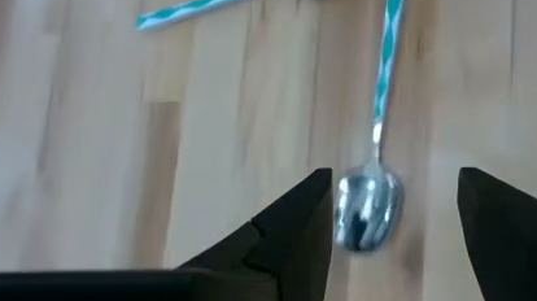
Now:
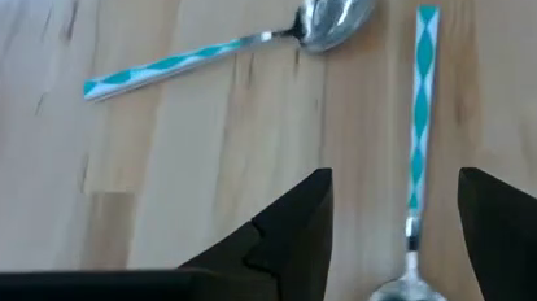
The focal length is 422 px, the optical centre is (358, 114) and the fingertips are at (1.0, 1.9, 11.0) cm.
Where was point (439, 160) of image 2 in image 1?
[400, 83]
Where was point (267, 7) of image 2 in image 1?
out of view
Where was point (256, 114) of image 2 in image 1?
[267, 43]
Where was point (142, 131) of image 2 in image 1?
[183, 56]
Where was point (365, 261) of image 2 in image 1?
[343, 158]
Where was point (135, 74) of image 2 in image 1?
[175, 11]
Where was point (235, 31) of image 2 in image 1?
out of view
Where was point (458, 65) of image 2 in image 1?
[422, 8]
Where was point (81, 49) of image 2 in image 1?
out of view
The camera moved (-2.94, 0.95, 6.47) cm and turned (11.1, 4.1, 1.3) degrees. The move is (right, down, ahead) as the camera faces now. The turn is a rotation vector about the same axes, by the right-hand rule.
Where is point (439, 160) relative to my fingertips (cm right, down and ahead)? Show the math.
In image 1: (400, 83)
Lens distortion: small
With the camera's turn undone = (400, 83) rotated by (-11.1, -4.1, -1.3) degrees = (370, 164)
Disparity in x = 370 − 439 = -69 px
Pixels from centre = 370 − 358 = 12 px
Depth = (focal length × move right − pixels from centre × move ahead) / disparity = (422 × (-2.94) − 12 × 6.47) / (-69) = (-1240.68 − 77.64) / (-69) = -1318.32 / (-69) = 19.1 cm
Right of the camera = (x − centre x) × depth / focal length = (439 − 358) × 19.1 / 422 = 3.7 cm
Down from the camera = (y − centre y) × depth / focal length = (160 − 114) × 19.1 / 422 = 2.1 cm
From the fingertips = (right, down, depth) − fingertips = (3.7, 2.1, 19.1) − (1.0, 1.9, 11.0) = (2.7, 0.2, 8.1) cm
Would closing now pinch that exact spot? no
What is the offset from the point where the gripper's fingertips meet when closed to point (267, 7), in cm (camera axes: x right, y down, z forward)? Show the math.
In image 1: out of view, so can't triangulate
Depth by eye ≈ 24.1 cm
Right of the camera = (x − centre x) × depth / focal length = (267 − 358) × 24.1 / 422 = -5.2 cm
Down from the camera = (y − centre y) × depth / focal length = (7 − 114) × 24.1 / 422 = -6.1 cm
From the fingertips = (right, down, depth) − fingertips = (-5.2, -6.1, 24.1) − (1.0, 1.9, 11.0) = (-6.2, -8.0, 13.1) cm
Would closing now pinch that exact spot? no
